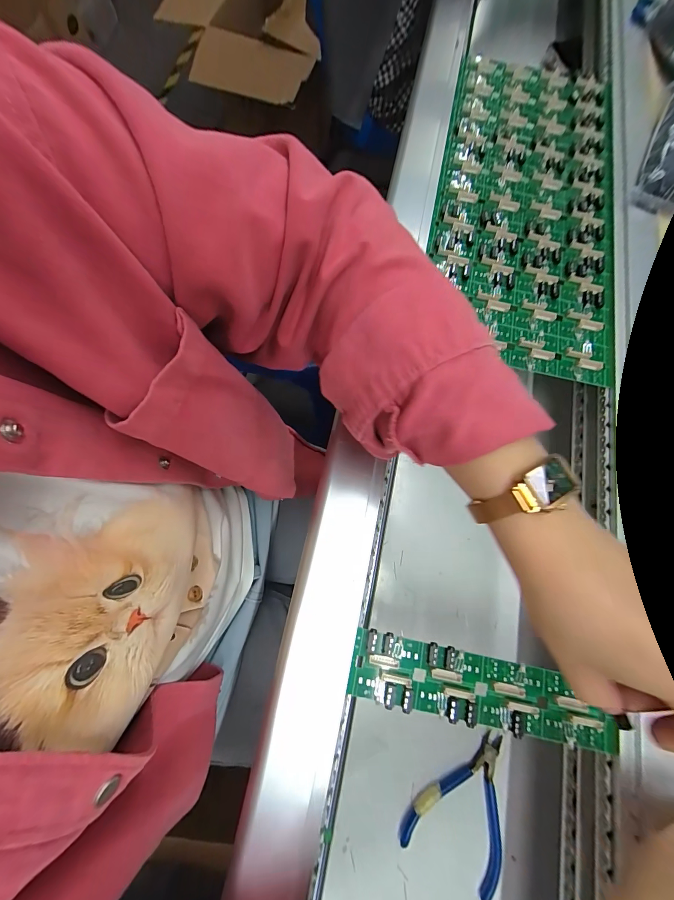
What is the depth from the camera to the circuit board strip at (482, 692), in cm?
23.3
